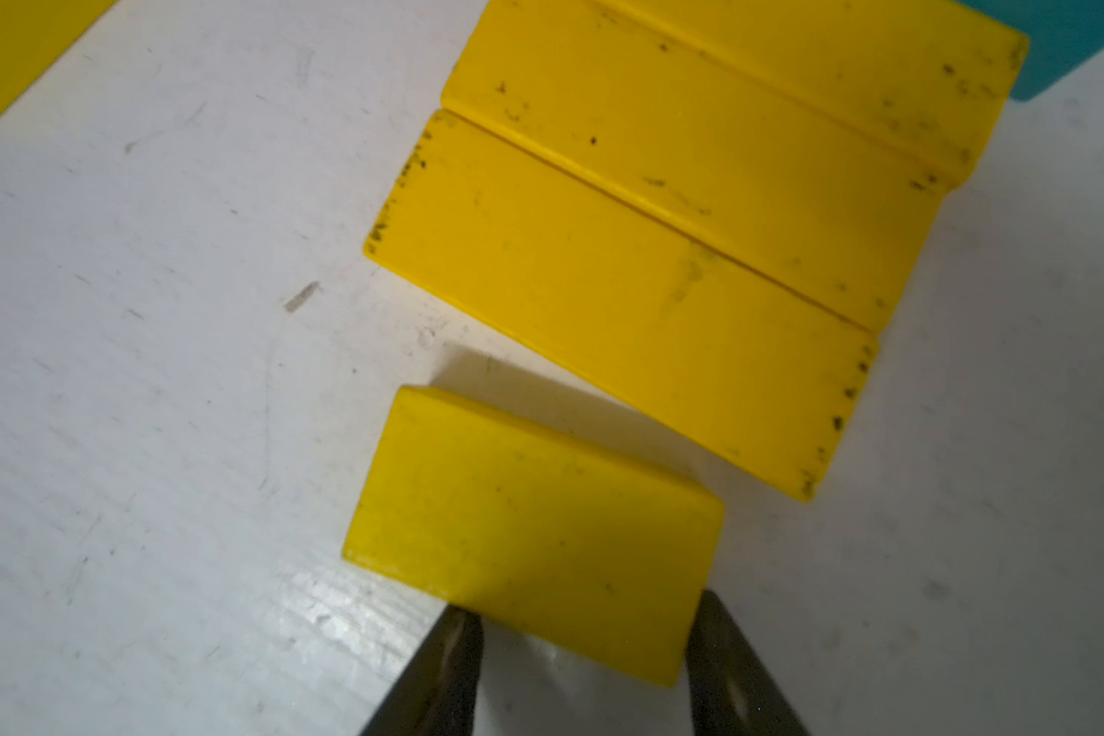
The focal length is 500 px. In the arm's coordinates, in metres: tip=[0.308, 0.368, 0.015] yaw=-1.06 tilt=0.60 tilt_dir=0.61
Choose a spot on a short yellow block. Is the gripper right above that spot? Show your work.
Short yellow block: pixel (537, 534)
Going straight down, the gripper lands at: (584, 621)
Gap right in the picture ≈ -0.007 m
Gap up in the picture ≈ 0.018 m
Picture right, in the arm's axes = (cos(yaw), sin(yaw)) = (cos(-1.06), sin(-1.06)) = (0.489, -0.872)
Picture up, in the arm's axes = (-sin(yaw), cos(yaw)) = (0.872, 0.489)
Move = gap right × picture right + gap up × picture up = -0.007 × (0.489, -0.872) + 0.018 × (0.872, 0.489) = (0.012, 0.015) m
Target = tip + move = (0.308, 0.368) + (0.012, 0.015) = (0.320, 0.383) m
Length of the move = √(0.012² + 0.015²) = 0.019 m
Lined up (within 0.02 m)? 0.019 < 0.02, so yes
